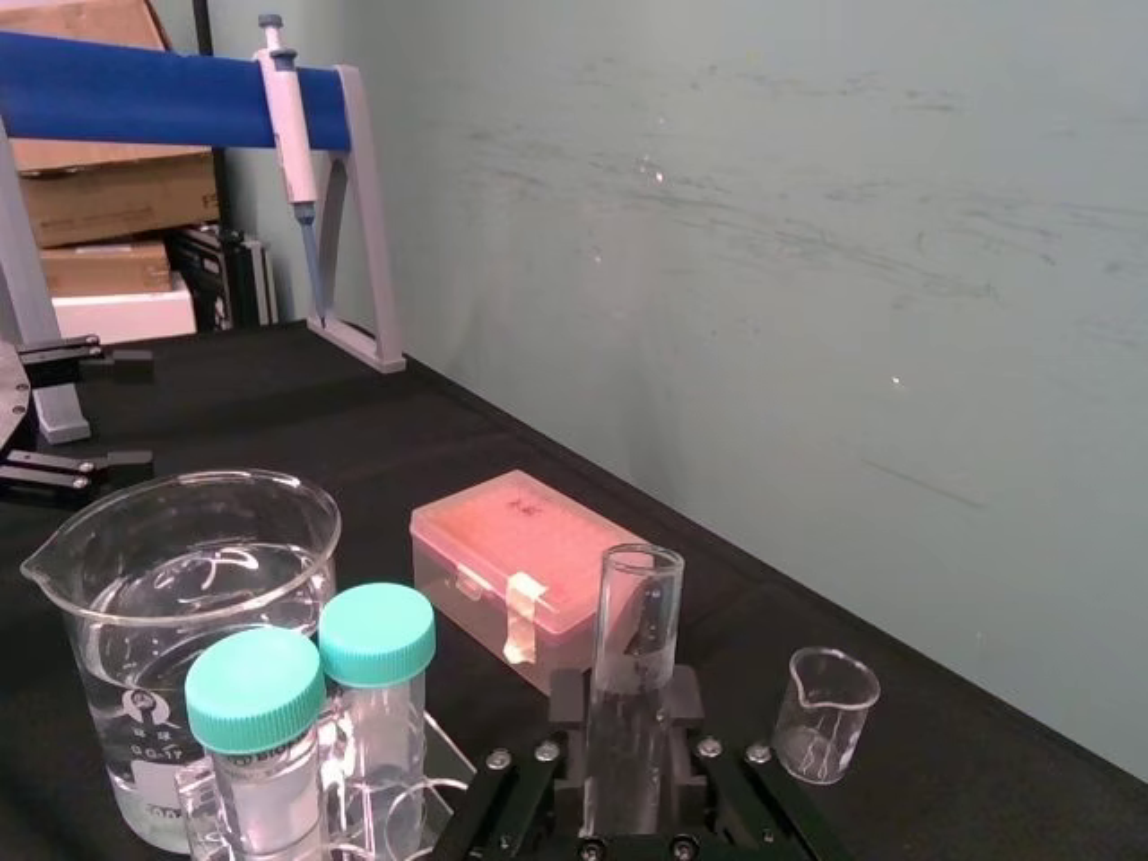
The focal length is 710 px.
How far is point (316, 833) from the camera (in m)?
0.209
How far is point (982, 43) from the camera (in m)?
0.547
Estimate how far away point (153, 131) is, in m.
0.541
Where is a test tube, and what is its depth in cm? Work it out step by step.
Location: (253, 689)
Opposite edges: (201, 744), (316, 744)
Size in pixels = 316 − 201 = 115 px
True size ≈ 2.9 cm
Distance = focal length × true size / size in pixels = 710 × 2.9 / 115 = 17.9 cm
